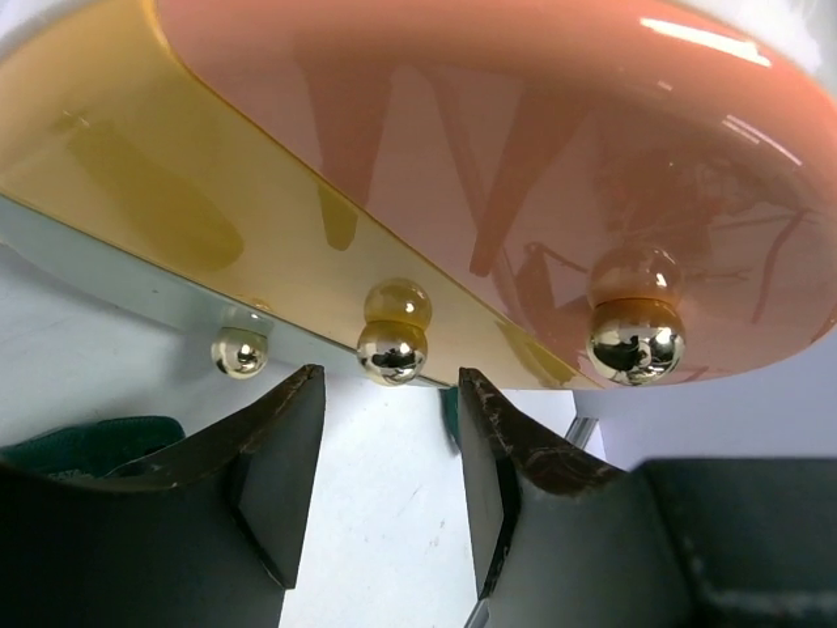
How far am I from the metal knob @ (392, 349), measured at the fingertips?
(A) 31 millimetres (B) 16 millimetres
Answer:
(B)
